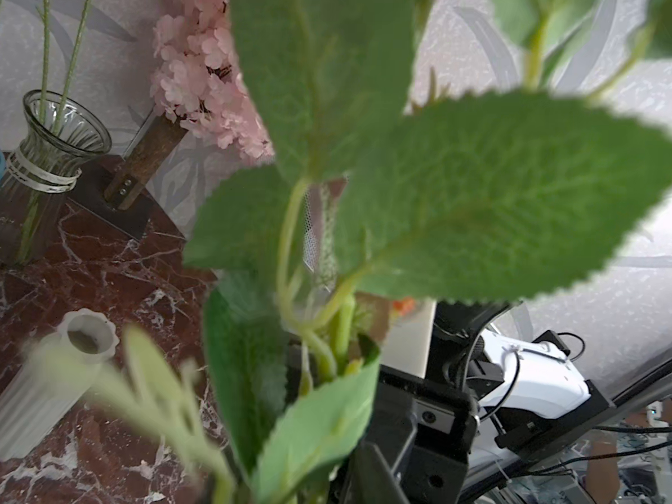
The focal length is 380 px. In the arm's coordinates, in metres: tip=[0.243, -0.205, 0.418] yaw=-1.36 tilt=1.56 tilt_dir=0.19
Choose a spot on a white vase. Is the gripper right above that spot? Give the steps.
White vase: pixel (48, 387)
Where the gripper would land: (300, 463)
Gap right in the image ≈ -0.056 m
Gap up in the image ≈ 0.181 m
Image right, in the arm's axes = (cos(yaw), sin(yaw)) = (cos(-1.36), sin(-1.36)) = (0.209, -0.978)
Image up, in the arm's axes = (-sin(yaw), cos(yaw)) = (0.978, 0.209)
Move = gap right · image right + gap up · image up = -0.056 · (0.209, -0.978) + 0.181 · (0.978, 0.209) = (0.165, 0.093) m
Goal = tip + move = (0.243, -0.205) + (0.165, 0.093) = (0.408, -0.112) m
Length of the move = √(0.165² + 0.093²) = 0.189 m
Lined up (within 0.02 m)? 0.189 ≥ 0.02, so no
